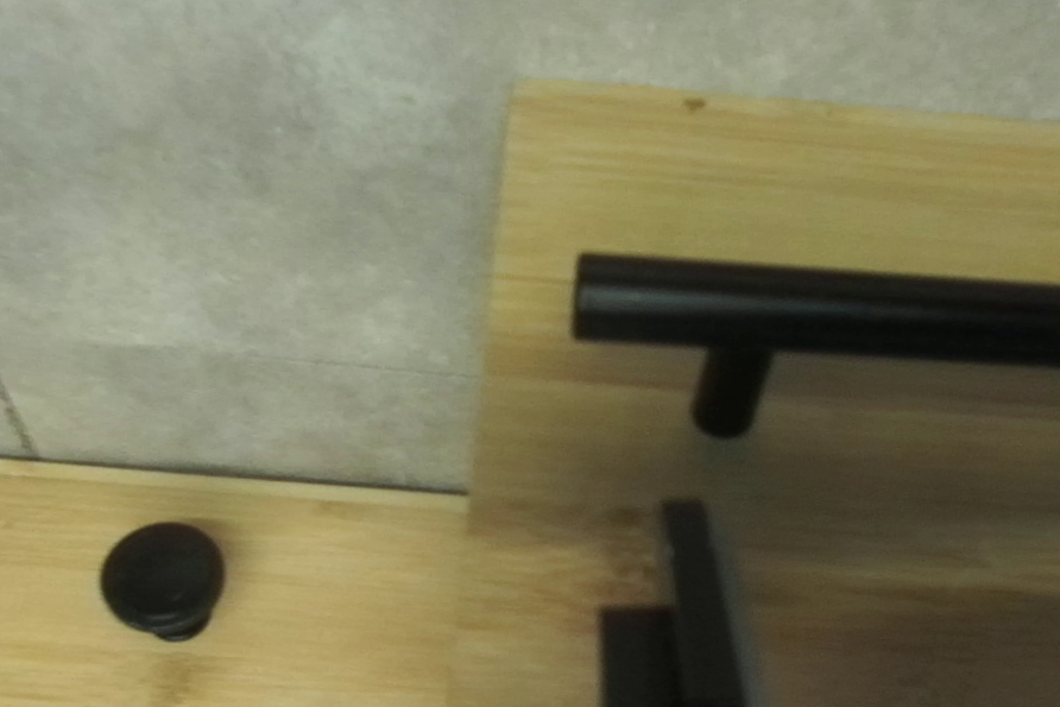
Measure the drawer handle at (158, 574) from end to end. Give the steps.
Physical size ≈ 3.2 cm
Edge pixels: (107, 556), (219, 597)
Apparent size = √((219 − 107)² + (597 − 556)²) = 119 px
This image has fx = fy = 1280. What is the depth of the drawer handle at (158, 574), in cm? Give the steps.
Depth = focal length × physical size / apparent size = 1280 × 3.2 / 119 = 34.4 cm
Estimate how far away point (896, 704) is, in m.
0.185
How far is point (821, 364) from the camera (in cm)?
21.5
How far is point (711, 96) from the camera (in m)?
0.246
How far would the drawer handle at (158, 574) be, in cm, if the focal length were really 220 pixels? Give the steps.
Depth = focal length × physical size / apparent size = 220 × 3.2 / 119 = 5.9 cm
